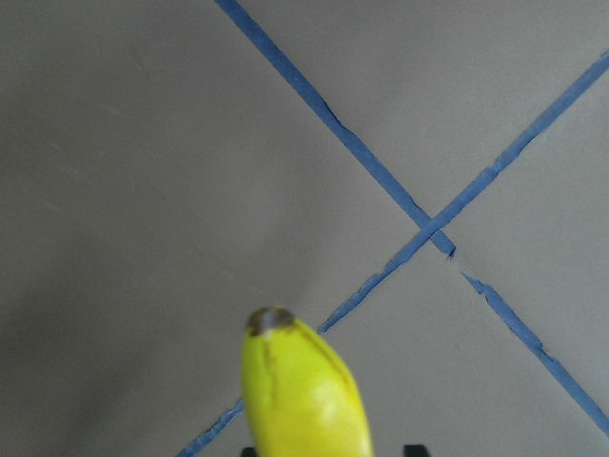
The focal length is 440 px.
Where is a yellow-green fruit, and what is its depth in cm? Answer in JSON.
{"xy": [301, 395], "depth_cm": 16.4}
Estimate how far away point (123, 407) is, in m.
0.310
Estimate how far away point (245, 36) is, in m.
0.275
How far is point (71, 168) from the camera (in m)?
0.280
